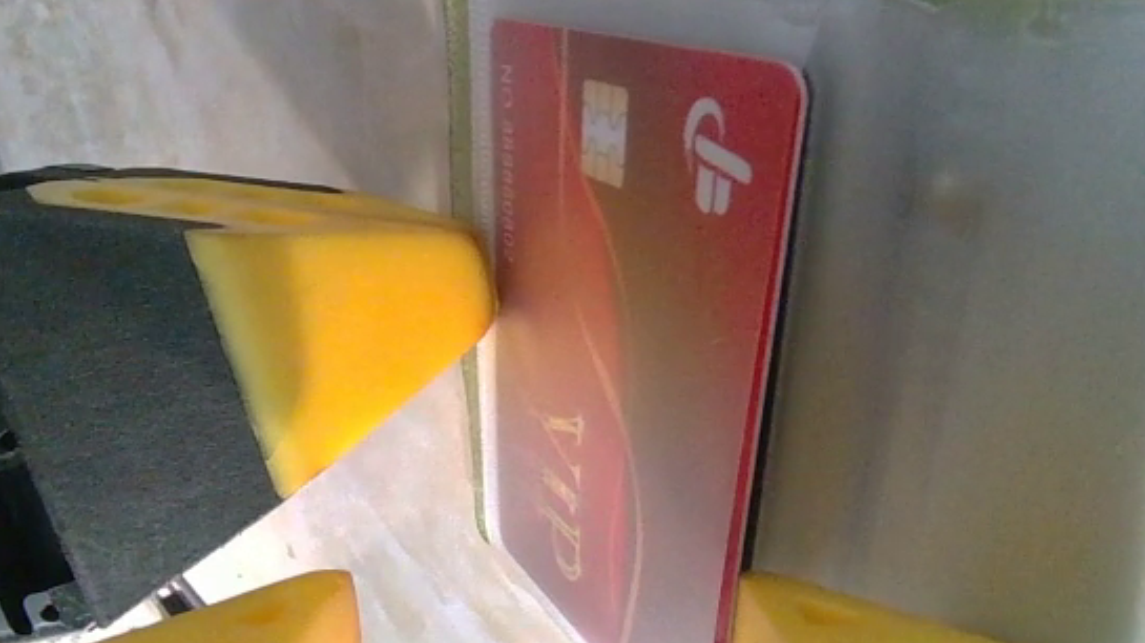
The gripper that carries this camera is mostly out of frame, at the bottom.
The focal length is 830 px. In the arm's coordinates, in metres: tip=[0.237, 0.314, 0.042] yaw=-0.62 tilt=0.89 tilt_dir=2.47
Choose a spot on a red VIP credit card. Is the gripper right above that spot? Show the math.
Red VIP credit card: at (646, 156)
Spot straight below the gripper: (649, 546)
Error right in the picture: about -0.006 m
Error up in the picture: about 0.048 m
Picture right, in the arm's axes = (cos(yaw), sin(yaw)) = (cos(-0.62), sin(-0.62)) = (0.814, -0.581)
Picture up, in the arm's axes = (-sin(yaw), cos(yaw)) = (0.581, 0.814)
Move = error right * picture right + error up * picture up = -0.006 * (0.814, -0.581) + 0.048 * (0.581, 0.814) = (0.023, 0.043) m
Goal = tip + move = (0.237, 0.314) + (0.023, 0.043) = (0.260, 0.357) m
Distance to move = sqrt(0.023^2 + 0.043^2) = 0.049 m
Lined up (within 0.02 m)? 0.049 >= 0.02, so no
